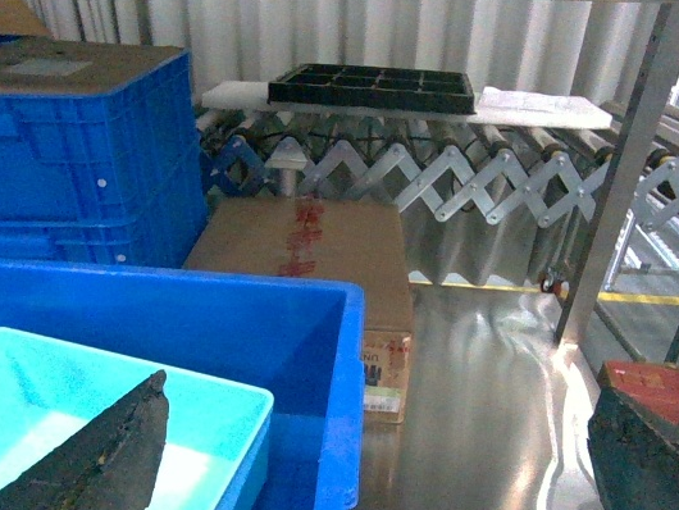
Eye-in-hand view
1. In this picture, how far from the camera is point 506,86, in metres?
Around 1.590 m.
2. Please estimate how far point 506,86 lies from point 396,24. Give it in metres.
Around 0.384 m.
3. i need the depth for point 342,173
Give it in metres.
Around 1.137 m.
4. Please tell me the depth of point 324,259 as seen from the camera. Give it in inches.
Around 35.1 in.
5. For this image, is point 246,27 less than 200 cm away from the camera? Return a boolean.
True
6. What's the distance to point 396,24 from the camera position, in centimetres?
Around 159.2 cm.
